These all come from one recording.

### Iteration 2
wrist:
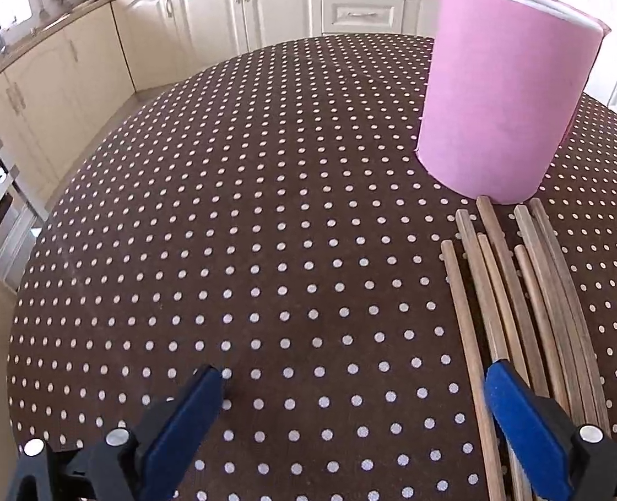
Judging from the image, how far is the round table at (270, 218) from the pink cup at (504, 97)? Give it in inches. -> around 4.5 inches
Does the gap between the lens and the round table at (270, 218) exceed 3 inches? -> yes
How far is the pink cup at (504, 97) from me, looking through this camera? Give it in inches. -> around 4.4 inches
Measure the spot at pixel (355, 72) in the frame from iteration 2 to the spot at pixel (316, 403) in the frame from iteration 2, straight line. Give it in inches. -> around 9.8 inches
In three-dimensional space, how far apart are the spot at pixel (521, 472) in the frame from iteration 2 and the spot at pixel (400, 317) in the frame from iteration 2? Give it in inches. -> around 2.8 inches

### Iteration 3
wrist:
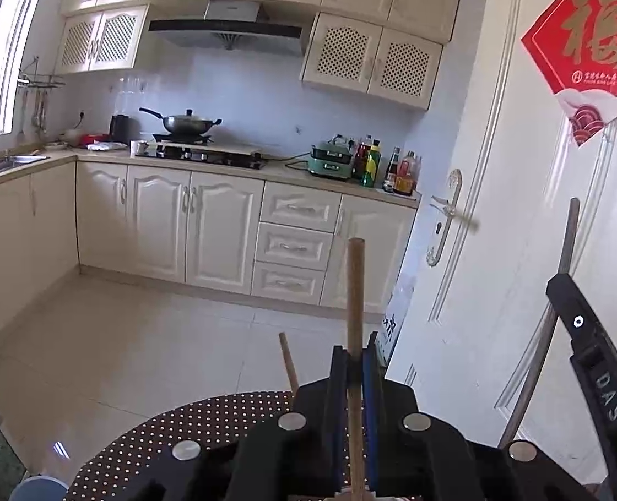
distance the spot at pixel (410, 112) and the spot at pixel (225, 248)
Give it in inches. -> around 55.8 inches
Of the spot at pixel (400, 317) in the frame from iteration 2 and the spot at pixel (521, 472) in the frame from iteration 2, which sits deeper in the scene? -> the spot at pixel (400, 317) in the frame from iteration 2
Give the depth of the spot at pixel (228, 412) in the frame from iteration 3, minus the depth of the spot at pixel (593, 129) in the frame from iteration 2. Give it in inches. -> 7.0 inches

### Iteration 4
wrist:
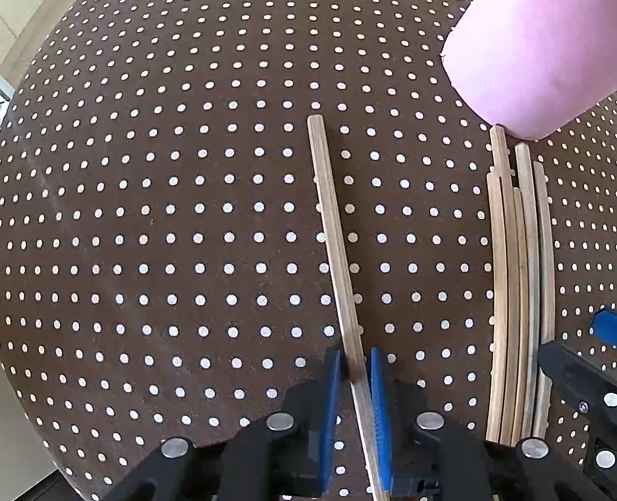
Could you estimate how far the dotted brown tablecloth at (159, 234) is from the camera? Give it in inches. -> around 5.1 inches
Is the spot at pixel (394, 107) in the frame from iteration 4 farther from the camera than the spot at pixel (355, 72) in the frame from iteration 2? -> no

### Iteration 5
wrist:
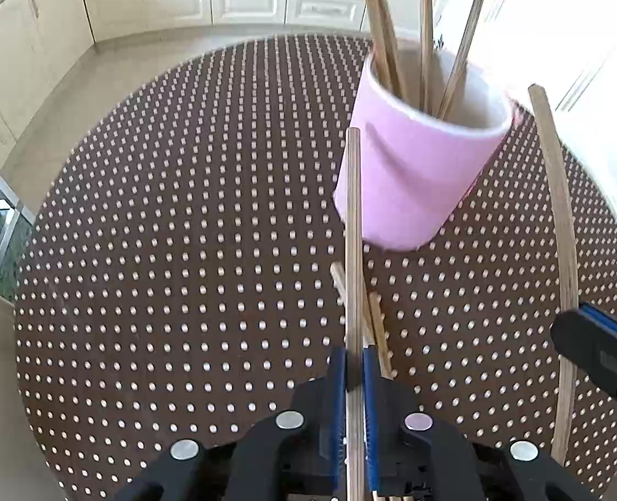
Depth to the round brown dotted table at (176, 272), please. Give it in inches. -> around 8.0 inches
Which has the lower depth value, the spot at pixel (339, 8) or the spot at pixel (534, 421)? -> the spot at pixel (534, 421)
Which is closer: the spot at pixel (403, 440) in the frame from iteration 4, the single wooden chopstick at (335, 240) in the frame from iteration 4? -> the spot at pixel (403, 440) in the frame from iteration 4
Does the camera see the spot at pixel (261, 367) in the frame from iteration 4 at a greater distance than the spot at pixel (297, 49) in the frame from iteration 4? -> no
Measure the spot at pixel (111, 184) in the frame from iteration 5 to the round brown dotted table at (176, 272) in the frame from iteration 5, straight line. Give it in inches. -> around 4.0 inches
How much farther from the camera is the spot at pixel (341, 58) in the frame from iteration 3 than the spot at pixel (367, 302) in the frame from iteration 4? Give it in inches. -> 60.9 inches
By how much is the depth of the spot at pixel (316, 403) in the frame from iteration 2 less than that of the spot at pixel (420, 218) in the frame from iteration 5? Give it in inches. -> 3.3 inches
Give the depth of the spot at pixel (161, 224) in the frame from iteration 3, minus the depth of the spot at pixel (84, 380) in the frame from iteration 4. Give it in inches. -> 63.6 inches
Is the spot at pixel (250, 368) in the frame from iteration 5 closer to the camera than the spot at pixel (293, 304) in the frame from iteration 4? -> no
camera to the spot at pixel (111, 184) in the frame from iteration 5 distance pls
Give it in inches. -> around 9.2 inches
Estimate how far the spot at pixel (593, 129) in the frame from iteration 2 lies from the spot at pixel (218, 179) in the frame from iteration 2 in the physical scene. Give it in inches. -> around 11.6 inches
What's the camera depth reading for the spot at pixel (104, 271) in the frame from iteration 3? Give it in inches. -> around 72.1 inches
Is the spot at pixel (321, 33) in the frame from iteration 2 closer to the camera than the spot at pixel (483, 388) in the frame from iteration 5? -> no
